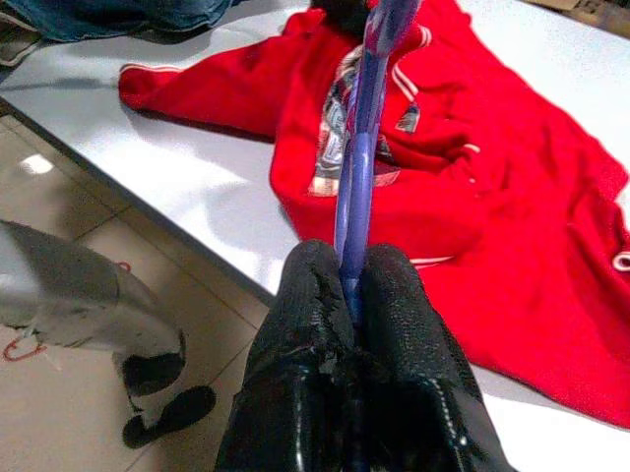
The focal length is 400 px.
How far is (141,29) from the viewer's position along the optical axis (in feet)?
1.33

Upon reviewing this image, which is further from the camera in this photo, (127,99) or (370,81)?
(127,99)

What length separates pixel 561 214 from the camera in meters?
0.29

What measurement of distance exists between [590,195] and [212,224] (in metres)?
0.29

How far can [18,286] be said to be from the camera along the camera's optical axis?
331 mm

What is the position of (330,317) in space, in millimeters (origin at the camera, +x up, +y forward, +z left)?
(-14, 65, -3)

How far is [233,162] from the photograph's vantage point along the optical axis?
29.8cm

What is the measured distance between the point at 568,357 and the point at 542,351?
0.61 inches

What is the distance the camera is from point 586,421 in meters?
0.20

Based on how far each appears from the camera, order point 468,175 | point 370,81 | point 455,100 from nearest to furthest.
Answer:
point 370,81
point 468,175
point 455,100

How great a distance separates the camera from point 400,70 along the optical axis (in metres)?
0.38

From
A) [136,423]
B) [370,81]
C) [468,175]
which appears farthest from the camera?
[136,423]

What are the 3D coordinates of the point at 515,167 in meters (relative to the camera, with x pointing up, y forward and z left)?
(0.051, 0.312, -0.163)

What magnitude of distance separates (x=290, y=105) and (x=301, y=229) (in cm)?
9.0

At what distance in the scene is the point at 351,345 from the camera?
65 mm

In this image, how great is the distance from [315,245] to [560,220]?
0.868 feet

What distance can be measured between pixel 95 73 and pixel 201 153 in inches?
5.72

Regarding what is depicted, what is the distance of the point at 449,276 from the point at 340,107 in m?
0.13

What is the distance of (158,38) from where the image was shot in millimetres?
403

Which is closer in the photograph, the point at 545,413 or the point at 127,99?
the point at 545,413

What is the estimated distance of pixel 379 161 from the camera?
11.75 inches

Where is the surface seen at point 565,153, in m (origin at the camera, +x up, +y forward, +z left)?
(0.068, 0.339, -0.221)
